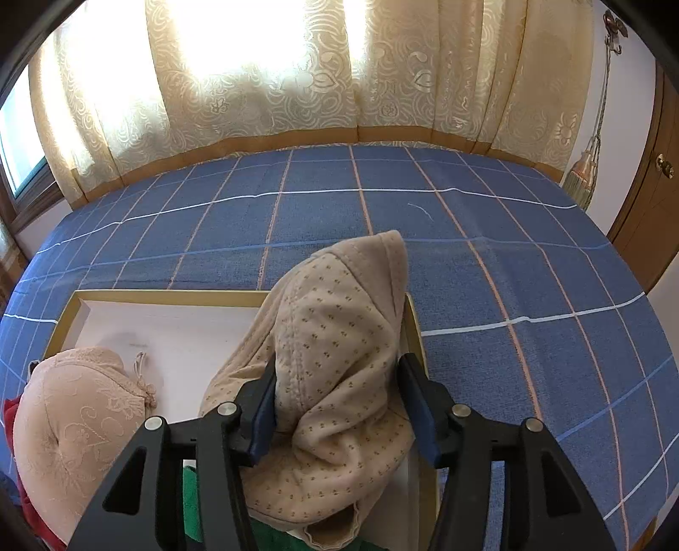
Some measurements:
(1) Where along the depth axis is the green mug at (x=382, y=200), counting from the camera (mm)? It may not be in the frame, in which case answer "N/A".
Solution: N/A
